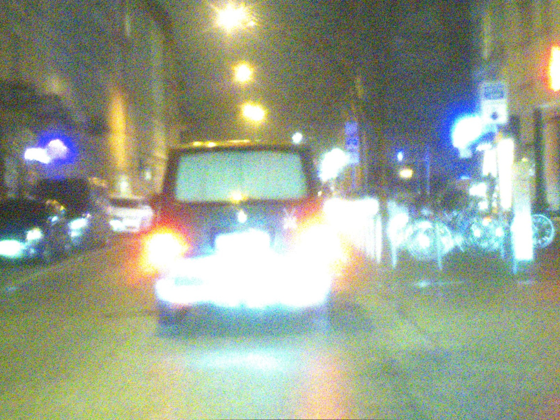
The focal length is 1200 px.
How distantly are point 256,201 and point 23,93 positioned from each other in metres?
33.6

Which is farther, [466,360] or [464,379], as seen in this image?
[466,360]

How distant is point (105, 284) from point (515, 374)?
39.8 ft

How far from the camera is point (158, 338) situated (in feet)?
38.3

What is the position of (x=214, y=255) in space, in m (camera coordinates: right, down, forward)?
(-0.64, 0.44, 11.60)

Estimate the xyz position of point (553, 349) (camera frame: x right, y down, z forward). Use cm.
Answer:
(241, 123, 1057)

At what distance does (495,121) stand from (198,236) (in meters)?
10.8

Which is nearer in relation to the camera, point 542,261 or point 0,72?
point 542,261

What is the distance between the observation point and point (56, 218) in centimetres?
2598

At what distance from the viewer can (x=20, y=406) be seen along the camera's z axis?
8.44 m

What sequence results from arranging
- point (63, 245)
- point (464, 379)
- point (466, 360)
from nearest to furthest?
point (464, 379) < point (466, 360) < point (63, 245)

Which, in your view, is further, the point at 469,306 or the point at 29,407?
the point at 469,306

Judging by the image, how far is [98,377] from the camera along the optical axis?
9672 mm

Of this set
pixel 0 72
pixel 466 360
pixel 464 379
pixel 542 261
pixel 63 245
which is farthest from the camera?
pixel 0 72

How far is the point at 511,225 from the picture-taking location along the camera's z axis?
23325 millimetres

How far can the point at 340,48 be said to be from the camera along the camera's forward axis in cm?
3968

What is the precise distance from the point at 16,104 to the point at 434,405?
34901 mm

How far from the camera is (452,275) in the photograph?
752 inches

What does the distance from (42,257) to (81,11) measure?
115 feet

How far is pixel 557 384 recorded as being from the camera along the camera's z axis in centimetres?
886

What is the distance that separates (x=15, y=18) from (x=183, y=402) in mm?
36792

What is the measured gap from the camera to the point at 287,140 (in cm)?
1172

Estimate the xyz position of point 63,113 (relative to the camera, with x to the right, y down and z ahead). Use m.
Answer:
(-8.46, -3.77, 47.01)
